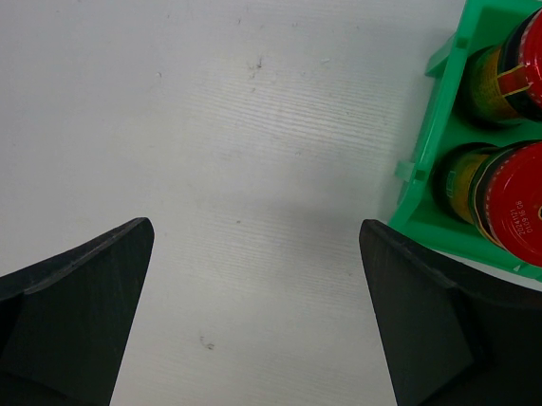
<question>How far is the red caps @ x=534, y=202 displaced sideways from the gripper fingers?</question>
<answer>137 mm right.</answer>
<question>How far forward is the red caps @ x=534, y=202, measured from the fingertips along where the gripper points?</question>
<answer>28 mm.</answer>
